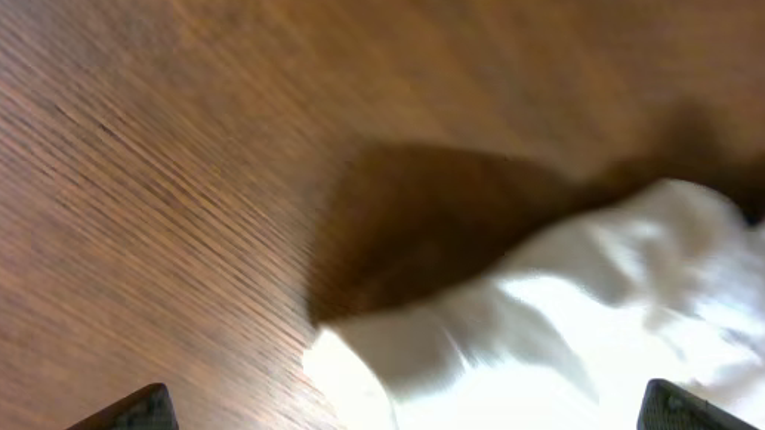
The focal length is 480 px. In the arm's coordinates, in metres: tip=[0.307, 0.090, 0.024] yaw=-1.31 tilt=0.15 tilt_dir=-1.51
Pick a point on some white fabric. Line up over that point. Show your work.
White fabric: at (622, 319)
Spot straight below the gripper: (395, 350)
Error right in the picture: about 0.059 m
Error up in the picture: about 0.000 m
Picture right, in the arm's axes = (cos(yaw), sin(yaw)) = (cos(-1.31), sin(-1.31)) = (0.258, -0.966)
Picture up, in the arm's axes = (-sin(yaw), cos(yaw)) = (0.966, 0.258)
Move = error right * picture right + error up * picture up = 0.059 * (0.258, -0.966) + 0.000 * (0.966, 0.258) = (0.015, -0.057) m
Target = tip + move = (0.307, 0.090) + (0.015, -0.057) = (0.322, 0.033) m
Length of the move = sqrt(0.015^2 + (-0.057)^2) = 0.059 m
Lined up before moving (within 0.02 m)? 0.059 >= 0.02, so no
